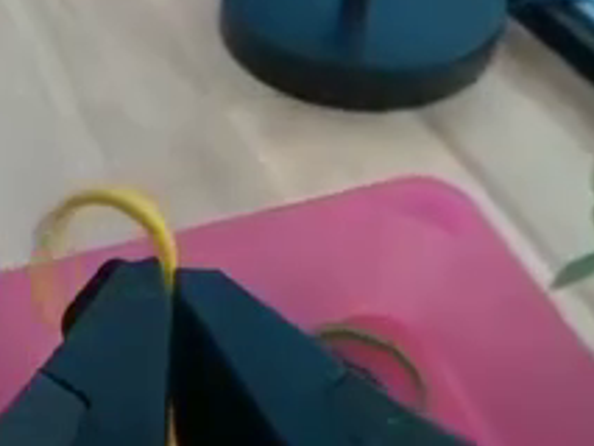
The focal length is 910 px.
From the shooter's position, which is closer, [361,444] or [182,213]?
[361,444]

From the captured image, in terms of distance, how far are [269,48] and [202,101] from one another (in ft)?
0.147

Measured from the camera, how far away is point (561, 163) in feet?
1.558

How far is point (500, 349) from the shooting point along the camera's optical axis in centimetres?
34.7

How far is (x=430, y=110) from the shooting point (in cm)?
49.3

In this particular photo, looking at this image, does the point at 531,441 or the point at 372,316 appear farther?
the point at 372,316

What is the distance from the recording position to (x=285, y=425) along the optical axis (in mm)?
69

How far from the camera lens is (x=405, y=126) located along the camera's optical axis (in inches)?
18.98

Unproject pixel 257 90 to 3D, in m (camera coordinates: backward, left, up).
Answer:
(-0.491, 0.022, 0.071)

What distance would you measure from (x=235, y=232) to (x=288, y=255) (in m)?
0.027

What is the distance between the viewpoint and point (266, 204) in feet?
1.421

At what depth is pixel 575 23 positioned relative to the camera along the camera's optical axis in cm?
53.0

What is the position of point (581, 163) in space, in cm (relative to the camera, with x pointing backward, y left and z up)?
(-47.6, -13.2, 3.0)

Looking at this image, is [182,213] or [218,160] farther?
[218,160]

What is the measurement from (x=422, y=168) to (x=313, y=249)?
12.3cm

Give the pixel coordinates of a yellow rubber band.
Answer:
[112, 224]

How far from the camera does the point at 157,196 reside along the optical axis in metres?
0.428

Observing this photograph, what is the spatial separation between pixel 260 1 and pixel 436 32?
3.71 inches
